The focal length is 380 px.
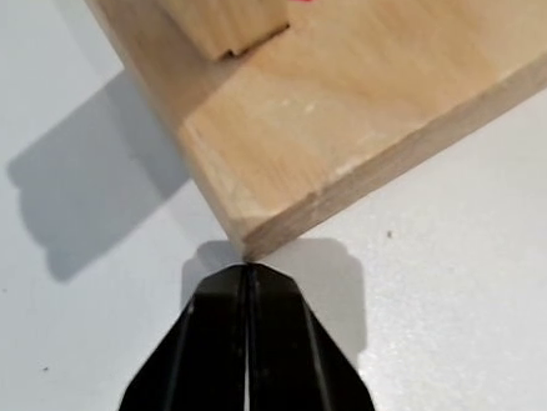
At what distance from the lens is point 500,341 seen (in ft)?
0.300

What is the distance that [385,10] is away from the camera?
10.1 centimetres

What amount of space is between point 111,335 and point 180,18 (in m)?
0.076

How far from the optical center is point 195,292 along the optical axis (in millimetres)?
81

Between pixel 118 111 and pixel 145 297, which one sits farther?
pixel 118 111

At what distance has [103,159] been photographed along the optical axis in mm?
111

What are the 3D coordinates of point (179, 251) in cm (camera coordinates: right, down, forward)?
(-2.6, 1.2, 10.0)

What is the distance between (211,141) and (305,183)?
24mm

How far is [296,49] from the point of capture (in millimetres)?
98

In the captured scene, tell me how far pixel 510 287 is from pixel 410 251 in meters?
0.024

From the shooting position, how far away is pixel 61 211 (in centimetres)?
10.5

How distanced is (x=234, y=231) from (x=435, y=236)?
53 mm

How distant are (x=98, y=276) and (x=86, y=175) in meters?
0.031

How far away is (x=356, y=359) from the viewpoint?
9.2 centimetres

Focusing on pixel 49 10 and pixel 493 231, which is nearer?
pixel 493 231

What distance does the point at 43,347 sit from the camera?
9.2 cm

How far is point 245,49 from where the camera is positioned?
97 mm

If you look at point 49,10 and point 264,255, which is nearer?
point 264,255

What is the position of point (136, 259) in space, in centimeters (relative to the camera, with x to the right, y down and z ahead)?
(-3.7, 1.5, 10.0)

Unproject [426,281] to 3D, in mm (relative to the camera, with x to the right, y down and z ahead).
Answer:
(39, 20, 98)

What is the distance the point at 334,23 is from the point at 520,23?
0.043m
